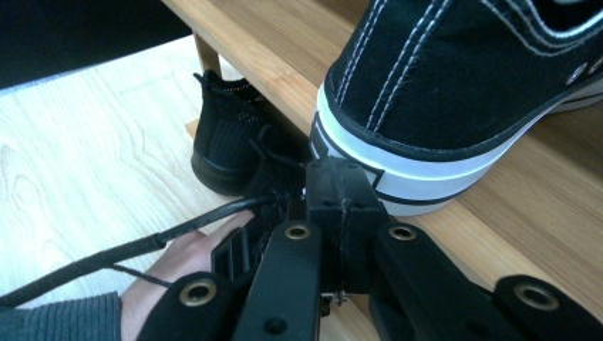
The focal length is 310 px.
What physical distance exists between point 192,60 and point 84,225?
288mm

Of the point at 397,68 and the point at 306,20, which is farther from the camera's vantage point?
the point at 306,20

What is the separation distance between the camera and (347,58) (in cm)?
11.2

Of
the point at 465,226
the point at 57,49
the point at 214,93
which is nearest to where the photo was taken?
the point at 465,226

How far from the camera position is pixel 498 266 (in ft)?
0.349

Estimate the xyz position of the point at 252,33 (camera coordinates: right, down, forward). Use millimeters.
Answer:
(-30, -83, 188)

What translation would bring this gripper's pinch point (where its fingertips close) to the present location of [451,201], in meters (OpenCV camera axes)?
(0.051, 0.006, 0.010)

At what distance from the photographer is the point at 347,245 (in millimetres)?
81

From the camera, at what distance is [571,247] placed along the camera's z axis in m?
0.118

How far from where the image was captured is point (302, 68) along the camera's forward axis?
0.170 meters

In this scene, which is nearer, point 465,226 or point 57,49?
point 465,226

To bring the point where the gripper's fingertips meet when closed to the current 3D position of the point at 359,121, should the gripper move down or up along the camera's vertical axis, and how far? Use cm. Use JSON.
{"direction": "up", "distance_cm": 2.4}

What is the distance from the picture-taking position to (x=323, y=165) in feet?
0.352

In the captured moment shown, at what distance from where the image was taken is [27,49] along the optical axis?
2.655ft

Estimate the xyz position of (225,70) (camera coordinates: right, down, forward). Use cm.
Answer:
(-11.6, -15.3, 47.3)

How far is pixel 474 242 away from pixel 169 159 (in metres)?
0.333

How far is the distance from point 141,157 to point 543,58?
1.233ft

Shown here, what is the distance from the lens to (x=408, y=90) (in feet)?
0.317

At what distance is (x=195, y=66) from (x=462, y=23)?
0.457m

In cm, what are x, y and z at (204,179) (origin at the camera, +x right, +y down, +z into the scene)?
(-9.7, 1.0, 31.0)

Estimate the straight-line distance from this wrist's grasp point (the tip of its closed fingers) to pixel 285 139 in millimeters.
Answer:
117

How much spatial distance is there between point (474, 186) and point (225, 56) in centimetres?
14.8

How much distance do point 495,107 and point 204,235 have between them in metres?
0.191

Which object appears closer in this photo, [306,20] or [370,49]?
[370,49]

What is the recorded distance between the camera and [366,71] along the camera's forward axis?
0.344ft

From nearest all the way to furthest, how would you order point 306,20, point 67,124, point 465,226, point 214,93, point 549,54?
point 549,54 < point 465,226 < point 306,20 < point 214,93 < point 67,124

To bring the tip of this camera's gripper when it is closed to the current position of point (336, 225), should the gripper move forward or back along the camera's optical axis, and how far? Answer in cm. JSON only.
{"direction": "back", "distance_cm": 3.2}
